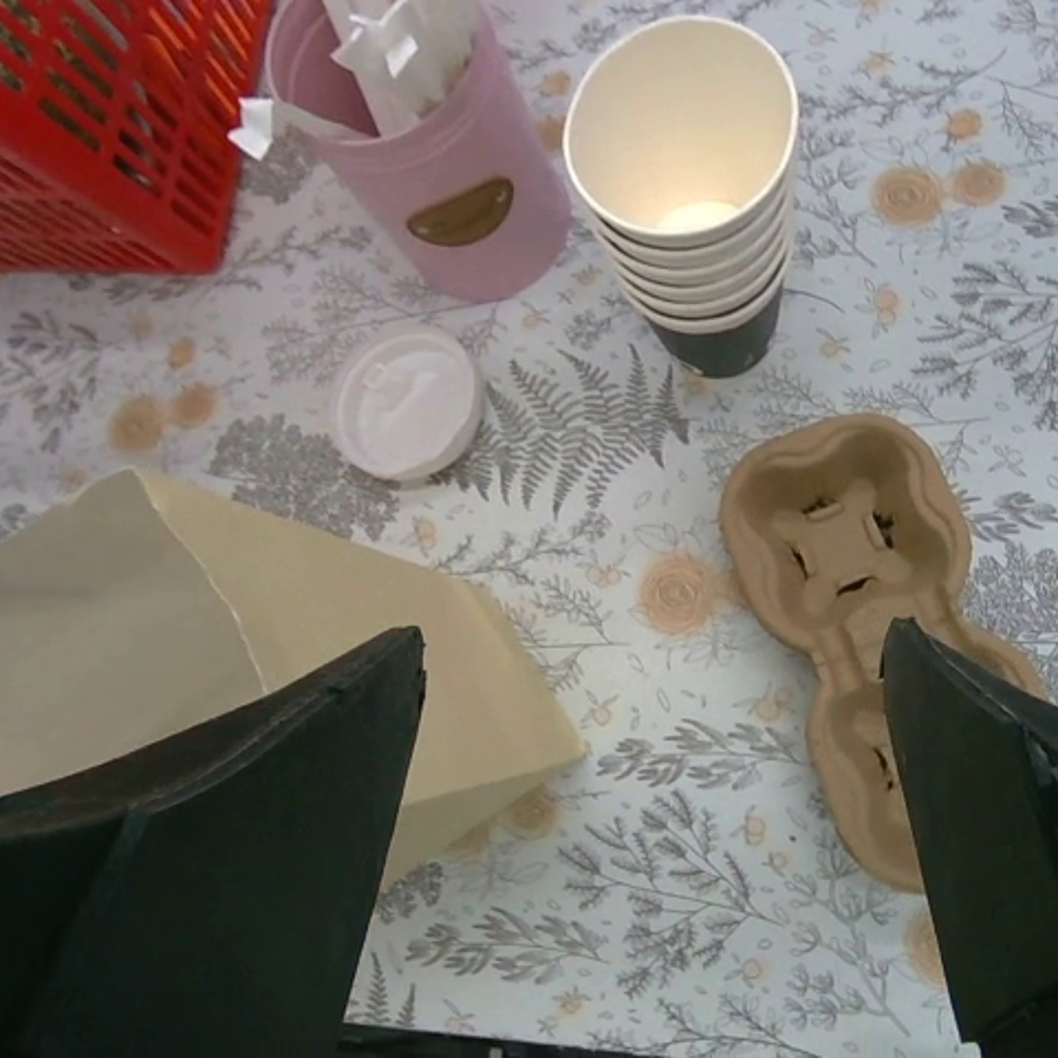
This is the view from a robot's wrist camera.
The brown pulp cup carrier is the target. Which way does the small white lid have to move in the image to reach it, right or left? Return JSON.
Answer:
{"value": "right"}
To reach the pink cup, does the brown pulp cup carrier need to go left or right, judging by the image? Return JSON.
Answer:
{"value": "left"}
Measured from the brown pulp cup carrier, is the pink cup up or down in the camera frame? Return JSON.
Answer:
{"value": "up"}
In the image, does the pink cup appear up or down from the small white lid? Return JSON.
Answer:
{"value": "up"}
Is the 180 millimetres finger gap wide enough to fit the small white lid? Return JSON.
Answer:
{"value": true}
